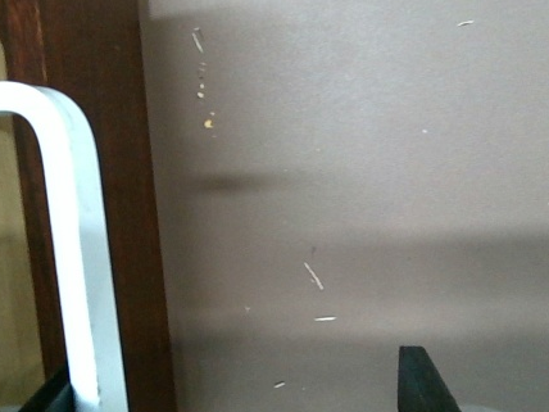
The distance between the lens and the white handle at 59,125 is 122 mm.
In the camera picture, the jaws need to travel toward the white handle at 59,125 by going up.
With the gripper as reference, the white handle at 59,125 sits to the left.
